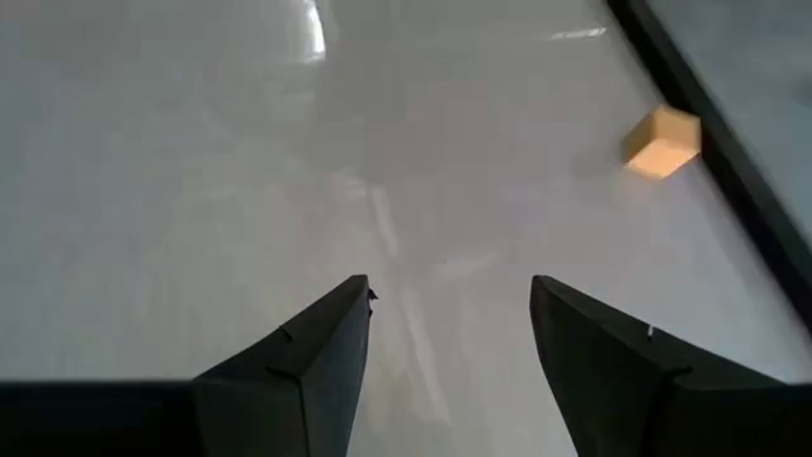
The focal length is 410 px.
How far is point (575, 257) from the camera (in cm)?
25.4
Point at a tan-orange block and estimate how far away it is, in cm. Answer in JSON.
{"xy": [661, 145], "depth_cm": 26.5}
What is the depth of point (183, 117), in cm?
25.2
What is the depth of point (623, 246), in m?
0.26
